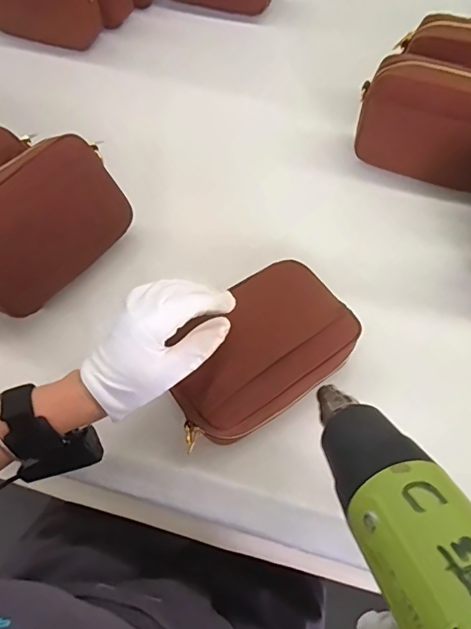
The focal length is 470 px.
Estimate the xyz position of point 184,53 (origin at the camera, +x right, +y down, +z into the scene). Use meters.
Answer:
(-0.079, -0.403, 0.770)

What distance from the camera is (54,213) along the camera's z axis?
0.51 meters

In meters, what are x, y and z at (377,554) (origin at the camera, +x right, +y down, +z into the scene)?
(0.076, 0.128, 0.238)

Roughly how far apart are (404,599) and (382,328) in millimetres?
375

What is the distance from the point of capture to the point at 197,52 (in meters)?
0.77

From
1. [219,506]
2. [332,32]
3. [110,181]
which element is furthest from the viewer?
[332,32]

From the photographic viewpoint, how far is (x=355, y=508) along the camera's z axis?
0.26m

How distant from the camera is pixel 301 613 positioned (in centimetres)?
52.3

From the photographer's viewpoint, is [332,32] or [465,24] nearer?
[465,24]

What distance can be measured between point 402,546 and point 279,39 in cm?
79.2

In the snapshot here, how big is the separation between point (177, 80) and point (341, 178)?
29.4 cm

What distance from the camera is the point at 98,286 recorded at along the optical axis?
0.57 m

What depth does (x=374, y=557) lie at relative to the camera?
239mm

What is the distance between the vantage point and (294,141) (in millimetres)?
687

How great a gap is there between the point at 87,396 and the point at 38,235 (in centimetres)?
20.7

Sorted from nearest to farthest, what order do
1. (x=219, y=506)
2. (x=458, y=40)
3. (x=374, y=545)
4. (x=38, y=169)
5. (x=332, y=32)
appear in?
(x=374, y=545) → (x=219, y=506) → (x=38, y=169) → (x=458, y=40) → (x=332, y=32)

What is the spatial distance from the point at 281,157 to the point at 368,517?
0.54 m

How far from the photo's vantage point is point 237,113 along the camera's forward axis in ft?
2.33

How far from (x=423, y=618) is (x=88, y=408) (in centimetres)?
28.3

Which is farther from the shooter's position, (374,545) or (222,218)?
(222,218)

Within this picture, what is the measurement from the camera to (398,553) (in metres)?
0.23

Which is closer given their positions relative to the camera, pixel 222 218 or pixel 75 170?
pixel 75 170

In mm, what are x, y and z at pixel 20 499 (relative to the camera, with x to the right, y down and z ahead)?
(-280, 242, 598)
